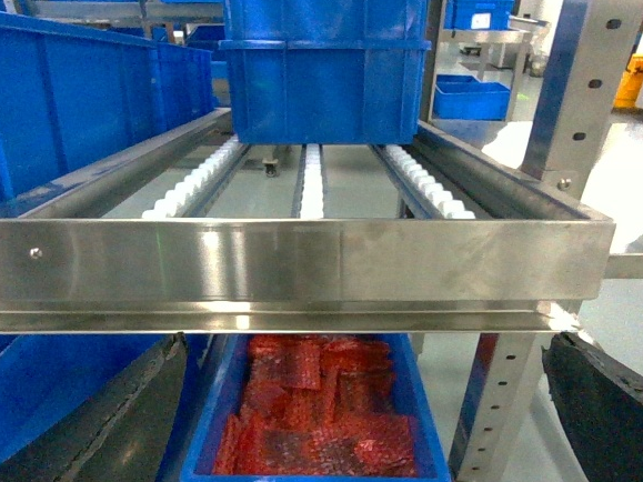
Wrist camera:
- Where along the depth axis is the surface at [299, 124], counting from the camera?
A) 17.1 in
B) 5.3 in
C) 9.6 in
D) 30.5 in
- D) 30.5 in
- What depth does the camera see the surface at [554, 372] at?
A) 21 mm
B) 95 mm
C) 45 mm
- B) 95 mm
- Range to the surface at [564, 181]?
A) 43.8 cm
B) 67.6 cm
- A) 43.8 cm
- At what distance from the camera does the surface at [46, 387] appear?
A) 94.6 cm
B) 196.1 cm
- A) 94.6 cm
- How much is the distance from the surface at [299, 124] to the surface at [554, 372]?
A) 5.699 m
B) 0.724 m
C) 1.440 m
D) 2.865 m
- B) 0.724 m
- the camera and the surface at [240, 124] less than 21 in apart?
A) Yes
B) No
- B) No
